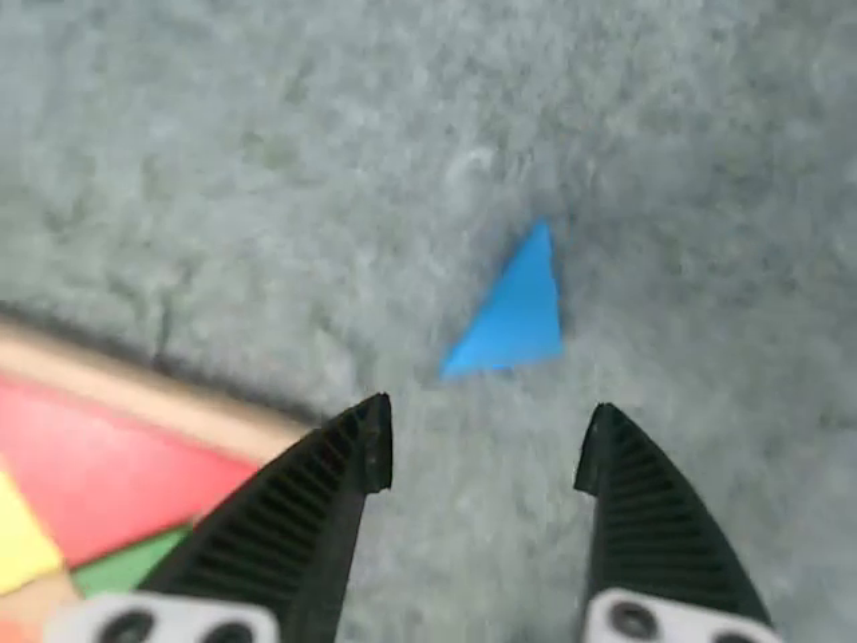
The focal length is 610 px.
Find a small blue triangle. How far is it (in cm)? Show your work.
Position in the image: (513, 310)
Edge pixels: (486, 294), (561, 343)
Size in the image = sqrt((561 - 486)**2 + (343 - 294)**2) = 90 px
Real size ~ 2.4 cm
Distance from the camera = focal length * real size / size in the image = 610 * 2.4 / 90 = 16.3 cm
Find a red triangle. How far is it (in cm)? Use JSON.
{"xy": [119, 470], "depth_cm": 17.3}
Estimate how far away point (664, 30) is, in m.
0.150
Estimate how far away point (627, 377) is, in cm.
17.4
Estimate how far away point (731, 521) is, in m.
0.187
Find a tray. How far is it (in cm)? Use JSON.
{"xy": [161, 390], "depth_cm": 16.4}
